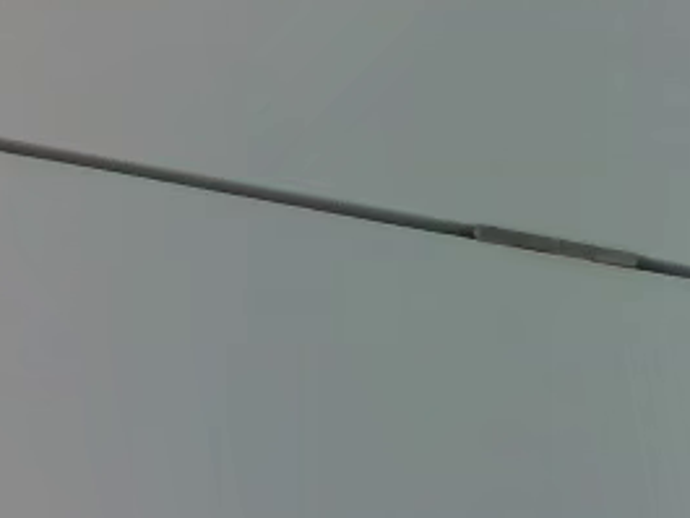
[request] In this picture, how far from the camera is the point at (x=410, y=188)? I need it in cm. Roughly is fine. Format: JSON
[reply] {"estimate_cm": 43}
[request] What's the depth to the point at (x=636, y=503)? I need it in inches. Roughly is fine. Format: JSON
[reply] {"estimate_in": 16}
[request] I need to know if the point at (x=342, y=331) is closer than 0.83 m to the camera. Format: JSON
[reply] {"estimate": true}
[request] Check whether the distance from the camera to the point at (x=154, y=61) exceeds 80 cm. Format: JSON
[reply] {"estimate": false}
